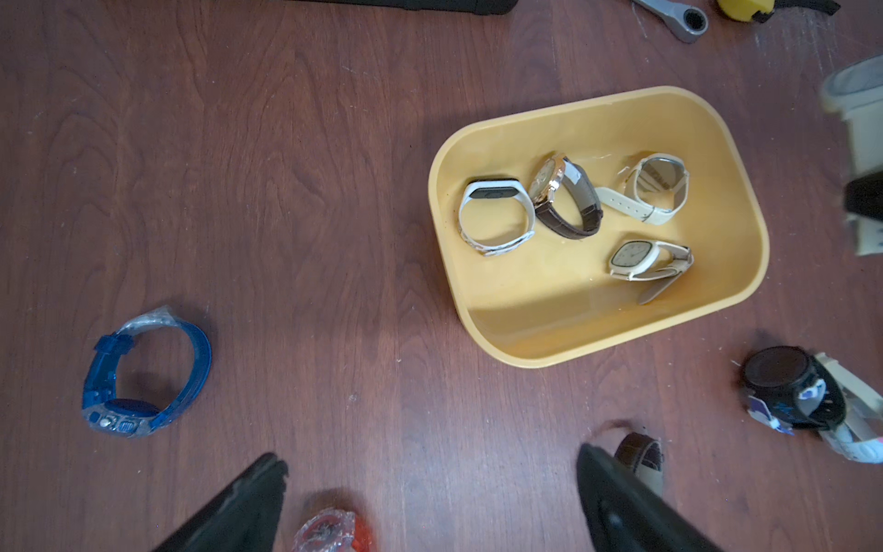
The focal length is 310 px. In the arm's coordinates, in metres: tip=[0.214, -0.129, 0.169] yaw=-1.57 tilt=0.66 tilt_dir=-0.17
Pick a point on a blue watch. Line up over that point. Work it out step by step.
Blue watch: at (143, 377)
Going straight down, the gripper lands at: (412, 383)
Error right in the image ≈ -0.199 m
Error up in the image ≈ 0.008 m
Image right, in the arm's axes = (cos(yaw), sin(yaw)) = (cos(-1.57), sin(-1.57)) = (0.001, -1.000)
Image up, in the arm's axes = (-sin(yaw), cos(yaw)) = (1.000, 0.001)
Move = error right × image right + error up × image up = -0.199 × (0.001, -1.000) + 0.008 × (1.000, 0.001) = (0.008, 0.199) m
New position = tip + move = (0.214, -0.129) + (0.008, 0.199) = (0.222, 0.070) m
Distance to move = √(0.008² + 0.199²) = 0.199 m
Lined up before moving (within 0.02 m)? 0.199 ≥ 0.02, so no
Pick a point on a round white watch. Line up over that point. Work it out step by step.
Round white watch: at (645, 189)
Going straight down, the gripper lands at: (412, 383)
Error right in the image ≈ 0.221 m
Error up in the image ≈ 0.163 m
Image right, in the arm's axes = (cos(yaw), sin(yaw)) = (cos(-1.57), sin(-1.57)) = (0.001, -1.000)
Image up, in the arm's axes = (-sin(yaw), cos(yaw)) = (1.000, 0.001)
Move = error right × image right + error up × image up = 0.221 × (0.001, -1.000) + 0.163 × (1.000, 0.001) = (0.163, -0.221) m
New position = tip + move = (0.214, -0.129) + (0.163, -0.221) = (0.377, -0.350) m
Distance to move = √(0.163² + (-0.221)²) = 0.275 m
Lined up before moving (within 0.02 m)? 0.275 ≥ 0.02, so no
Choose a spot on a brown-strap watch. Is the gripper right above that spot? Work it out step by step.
Brown-strap watch: at (566, 200)
Going straight down, the gripper lands at: (412, 383)
Error right in the image ≈ 0.142 m
Error up in the image ≈ 0.151 m
Image right, in the arm's axes = (cos(yaw), sin(yaw)) = (cos(-1.57), sin(-1.57)) = (0.001, -1.000)
Image up, in the arm's axes = (-sin(yaw), cos(yaw)) = (1.000, 0.001)
Move = error right × image right + error up × image up = 0.142 × (0.001, -1.000) + 0.151 × (1.000, 0.001) = (0.151, -0.142) m
New position = tip + move = (0.214, -0.129) + (0.151, -0.142) = (0.365, -0.271) m
Distance to move = √(0.151² + (-0.142)²) = 0.207 m
Lined up (within 0.02 m)? 0.207 ≥ 0.02, so no
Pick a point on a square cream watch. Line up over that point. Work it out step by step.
Square cream watch: at (645, 262)
Going straight down, the gripper lands at: (412, 383)
Error right in the image ≈ 0.189 m
Error up in the image ≈ 0.089 m
Image right, in the arm's axes = (cos(yaw), sin(yaw)) = (cos(-1.57), sin(-1.57)) = (0.001, -1.000)
Image up, in the arm's axes = (-sin(yaw), cos(yaw)) = (1.000, 0.001)
Move = error right × image right + error up × image up = 0.189 × (0.001, -1.000) + 0.089 × (1.000, 0.001) = (0.089, -0.189) m
New position = tip + move = (0.214, -0.129) + (0.089, -0.189) = (0.303, -0.318) m
Distance to move = √(0.089² + (-0.189)²) = 0.209 m
Lined up before moving (within 0.02 m)? 0.209 ≥ 0.02, so no
